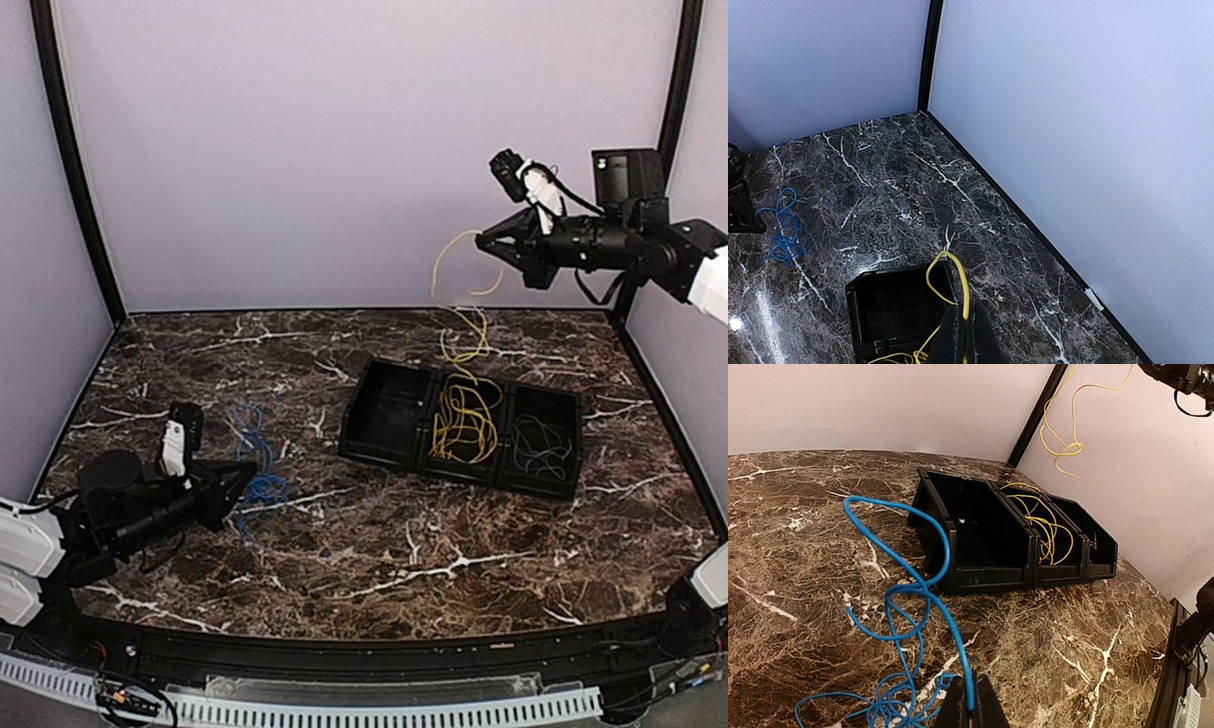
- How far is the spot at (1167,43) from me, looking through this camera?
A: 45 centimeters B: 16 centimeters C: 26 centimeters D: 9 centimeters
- C: 26 centimeters
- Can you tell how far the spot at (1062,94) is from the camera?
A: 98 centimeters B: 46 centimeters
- B: 46 centimeters
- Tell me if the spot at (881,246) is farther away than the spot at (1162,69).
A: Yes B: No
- A: Yes
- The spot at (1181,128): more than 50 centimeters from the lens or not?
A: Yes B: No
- B: No
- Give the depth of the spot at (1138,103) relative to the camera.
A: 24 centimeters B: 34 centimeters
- B: 34 centimeters
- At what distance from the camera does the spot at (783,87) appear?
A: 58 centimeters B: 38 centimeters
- A: 58 centimeters
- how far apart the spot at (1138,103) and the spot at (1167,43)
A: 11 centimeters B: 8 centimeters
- A: 11 centimeters
